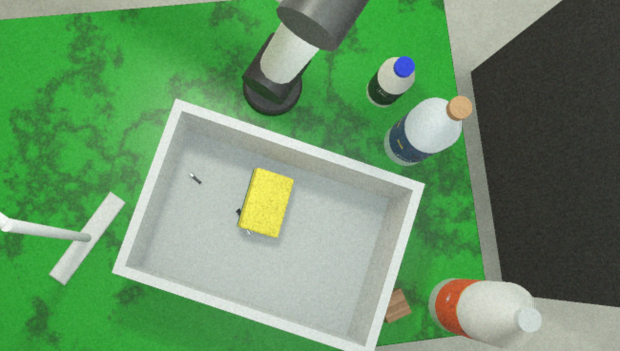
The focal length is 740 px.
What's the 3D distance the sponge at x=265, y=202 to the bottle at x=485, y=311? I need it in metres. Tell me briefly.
0.38 m
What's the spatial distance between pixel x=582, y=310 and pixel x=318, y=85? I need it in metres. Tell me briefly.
Around 1.21 m.
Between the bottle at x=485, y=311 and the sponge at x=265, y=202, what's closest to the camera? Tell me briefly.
Pretty sure it's the bottle.
